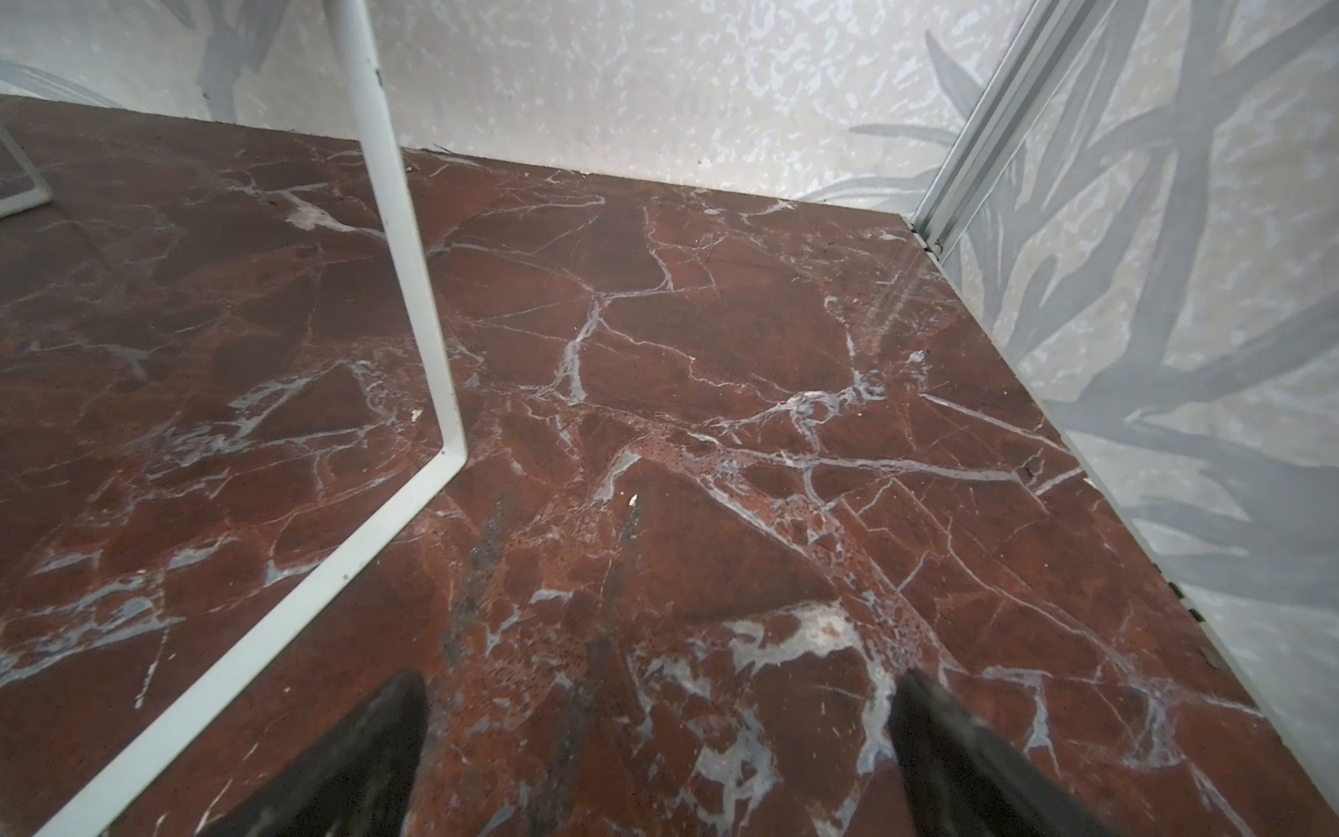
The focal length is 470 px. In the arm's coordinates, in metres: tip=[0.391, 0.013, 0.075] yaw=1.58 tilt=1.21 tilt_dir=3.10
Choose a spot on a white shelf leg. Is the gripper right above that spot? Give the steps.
White shelf leg: pixel (419, 289)
Going straight down, the gripper lands at: (617, 756)
Error right in the picture ≈ -0.069 m
Error up in the picture ≈ 0.094 m
Picture right, in the arm's axes = (cos(yaw), sin(yaw)) = (cos(1.58), sin(1.58)) = (-0.009, 1.000)
Picture up, in the arm's axes = (-sin(yaw), cos(yaw)) = (-1.000, -0.009)
Move = error right × picture right + error up × picture up = -0.069 × (-0.009, 1.000) + 0.094 × (-1.000, -0.009) = (-0.093, -0.070) m
Target = tip + move = (0.391, 0.013) + (-0.093, -0.070) = (0.298, -0.057) m
Length of the move = √((-0.093)² + (-0.070)²) = 0.116 m
Lined up (within 0.02 m)? 0.116 ≥ 0.02, so no
